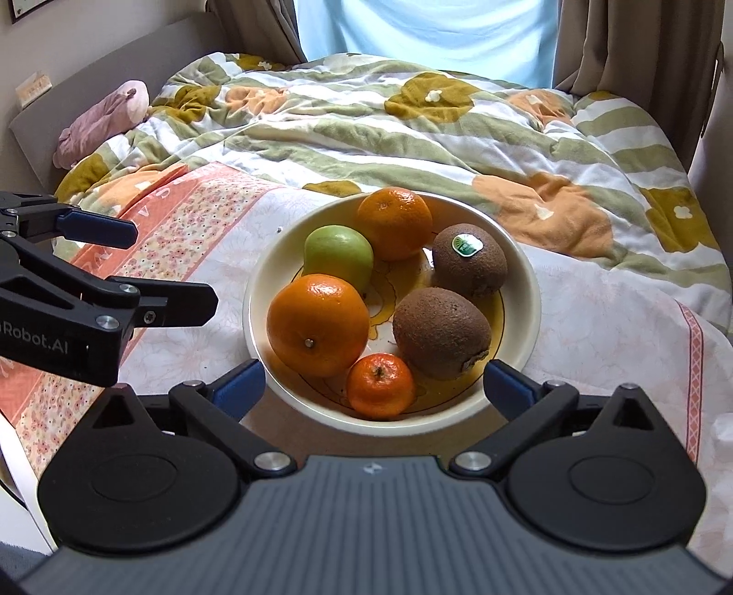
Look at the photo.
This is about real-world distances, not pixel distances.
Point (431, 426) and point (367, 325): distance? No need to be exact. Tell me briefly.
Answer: It comes to 7 centimeters.
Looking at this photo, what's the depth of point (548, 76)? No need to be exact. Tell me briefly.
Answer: Looks like 103 centimeters.
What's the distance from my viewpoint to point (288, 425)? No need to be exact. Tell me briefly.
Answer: 20 centimeters, roughly.
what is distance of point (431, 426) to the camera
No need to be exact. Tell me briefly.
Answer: Estimated at 16 centimeters.
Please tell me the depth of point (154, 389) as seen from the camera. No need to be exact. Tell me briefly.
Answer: Its depth is about 22 centimeters.
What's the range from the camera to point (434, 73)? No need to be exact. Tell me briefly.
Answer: 86 centimeters, roughly.
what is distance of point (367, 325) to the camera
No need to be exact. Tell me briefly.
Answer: 20 centimeters from the camera.
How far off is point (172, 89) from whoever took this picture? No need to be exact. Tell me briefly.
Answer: I'd say 100 centimeters.
